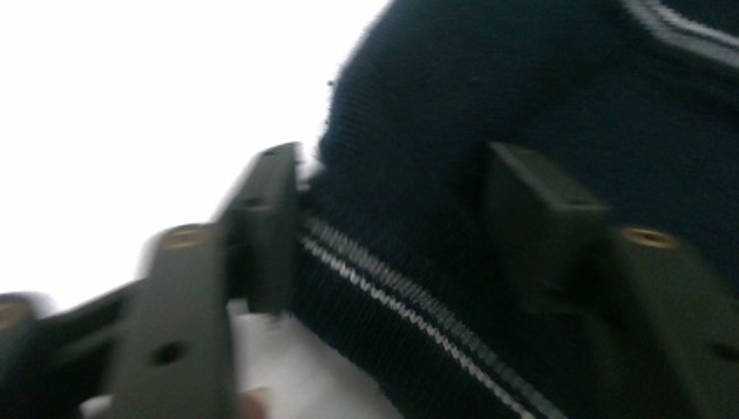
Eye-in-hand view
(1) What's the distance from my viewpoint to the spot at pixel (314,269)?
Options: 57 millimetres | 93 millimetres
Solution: 93 millimetres
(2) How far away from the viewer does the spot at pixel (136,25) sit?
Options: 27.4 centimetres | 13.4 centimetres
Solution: 13.4 centimetres
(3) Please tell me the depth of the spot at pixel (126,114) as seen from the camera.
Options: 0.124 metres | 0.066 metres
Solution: 0.124 metres
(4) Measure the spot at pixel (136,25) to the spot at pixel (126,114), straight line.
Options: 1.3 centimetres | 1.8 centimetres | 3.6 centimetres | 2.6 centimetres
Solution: 3.6 centimetres
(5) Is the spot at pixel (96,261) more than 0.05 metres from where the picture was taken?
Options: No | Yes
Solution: Yes
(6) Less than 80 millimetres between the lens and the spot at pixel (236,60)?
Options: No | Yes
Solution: No
